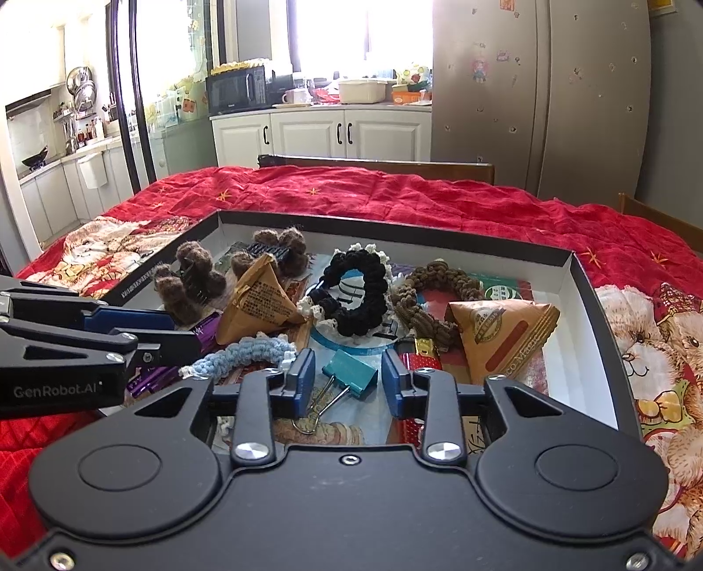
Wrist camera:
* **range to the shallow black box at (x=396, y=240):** 25.4 cm
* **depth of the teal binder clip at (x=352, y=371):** 16.6 cm
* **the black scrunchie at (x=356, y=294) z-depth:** 22.0 cm
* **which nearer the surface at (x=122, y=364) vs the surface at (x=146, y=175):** the surface at (x=122, y=364)
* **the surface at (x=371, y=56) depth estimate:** 169.8 cm
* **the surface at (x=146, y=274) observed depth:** 22.3 cm
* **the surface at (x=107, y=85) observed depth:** 235.0 cm
